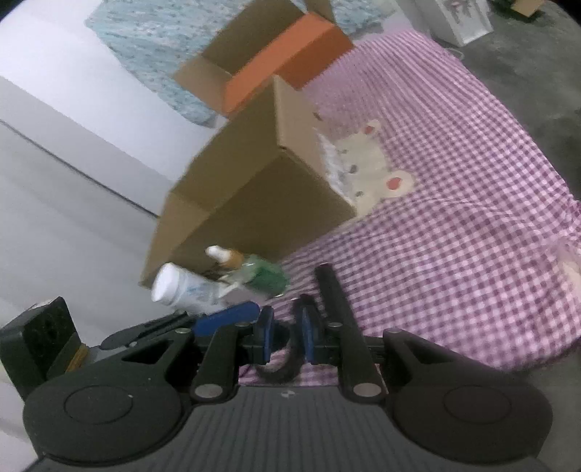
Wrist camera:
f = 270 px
camera range to the box located at (254, 192) (inches): 9.3
point (479, 215) depth value (inches): 6.8
distance camera to point (362, 74) (inches): 15.0
distance from camera to point (494, 160) (inches): 7.1
depth to point (227, 441) (inches): 1.5
point (89, 167) minus point (473, 242) depth (inches): 32.5
lens-to-point (358, 40) distance (inches): 41.9
